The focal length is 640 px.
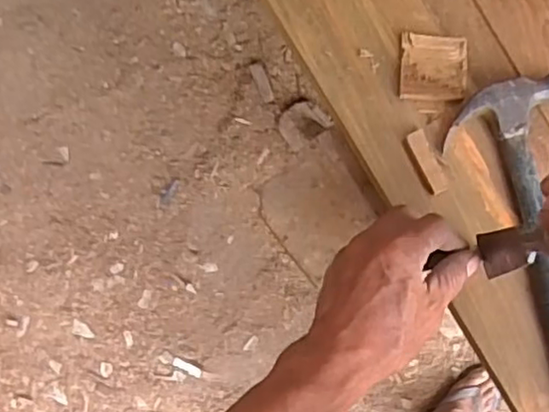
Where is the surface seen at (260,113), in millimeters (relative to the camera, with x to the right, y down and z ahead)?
(-20, -180, 1346)

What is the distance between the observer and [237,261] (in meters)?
1.307

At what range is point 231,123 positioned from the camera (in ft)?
4.426

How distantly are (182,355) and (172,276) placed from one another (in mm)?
156

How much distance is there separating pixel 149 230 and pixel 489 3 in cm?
91.2

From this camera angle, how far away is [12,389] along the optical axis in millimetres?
1279

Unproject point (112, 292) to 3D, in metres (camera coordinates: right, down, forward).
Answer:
(-0.309, 0.175, 1.310)

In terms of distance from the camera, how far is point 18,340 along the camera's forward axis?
4.255 feet

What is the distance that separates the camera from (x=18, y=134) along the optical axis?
4.520ft

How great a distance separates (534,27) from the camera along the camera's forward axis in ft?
1.742

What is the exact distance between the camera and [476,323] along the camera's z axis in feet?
1.613

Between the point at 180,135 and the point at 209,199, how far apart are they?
0.149 metres

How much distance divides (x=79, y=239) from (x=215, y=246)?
0.850 feet

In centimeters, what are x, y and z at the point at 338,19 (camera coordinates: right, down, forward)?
(5.5, -14.8, 54.3)

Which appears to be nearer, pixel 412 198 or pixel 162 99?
pixel 412 198

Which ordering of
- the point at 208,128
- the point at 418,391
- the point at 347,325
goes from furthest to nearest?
the point at 208,128 > the point at 418,391 > the point at 347,325

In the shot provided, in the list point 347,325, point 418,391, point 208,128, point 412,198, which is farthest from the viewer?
point 208,128

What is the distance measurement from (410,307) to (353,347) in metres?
0.044

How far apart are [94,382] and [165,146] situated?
0.487 meters

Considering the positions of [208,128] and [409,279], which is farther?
[208,128]

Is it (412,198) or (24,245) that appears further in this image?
(24,245)

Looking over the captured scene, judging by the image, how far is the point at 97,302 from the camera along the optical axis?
1.307 metres

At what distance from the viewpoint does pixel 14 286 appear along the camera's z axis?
1.322 metres
